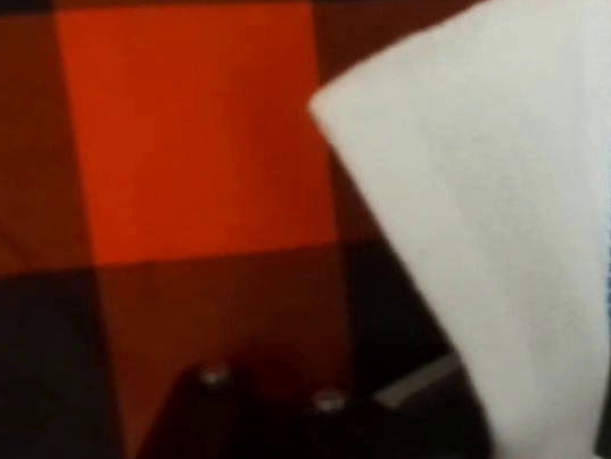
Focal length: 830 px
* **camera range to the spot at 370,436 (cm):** 11
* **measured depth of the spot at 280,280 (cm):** 15
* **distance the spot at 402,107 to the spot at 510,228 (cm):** 3
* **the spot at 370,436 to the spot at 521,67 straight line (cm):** 7
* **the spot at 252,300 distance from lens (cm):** 15
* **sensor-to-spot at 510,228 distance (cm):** 14
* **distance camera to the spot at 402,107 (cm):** 14
